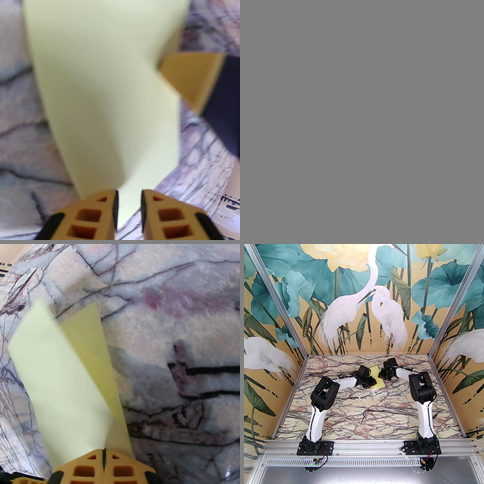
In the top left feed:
Give me the in-plane correction for aiming the gripper at the sheet near (104, 85).
[1] left by 7 mm and up by 54 mm
[2] left by 7 mm and down by 54 mm
-> 1
Looking at this photo, what's the depth of the sheet near (104, 85)?
[1] 42 mm
[2] 86 mm
-> 2
